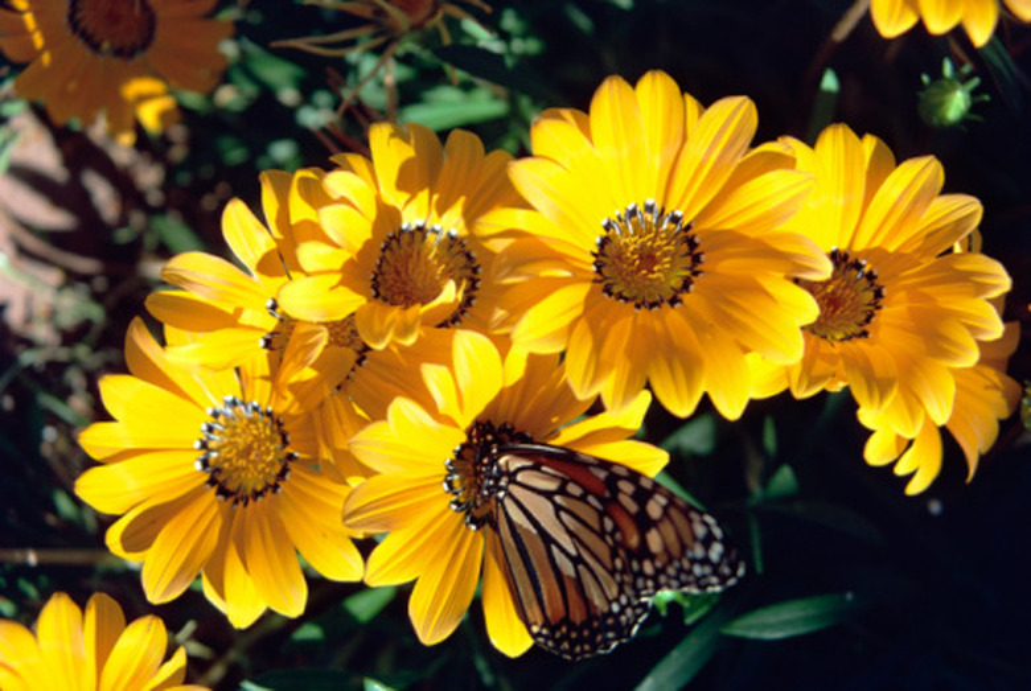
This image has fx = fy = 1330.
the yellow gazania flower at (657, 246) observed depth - 256 mm.
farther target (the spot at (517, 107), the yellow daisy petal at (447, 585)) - The spot at (517, 107).
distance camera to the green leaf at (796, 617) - 289 mm.
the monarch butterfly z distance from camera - 256 mm.
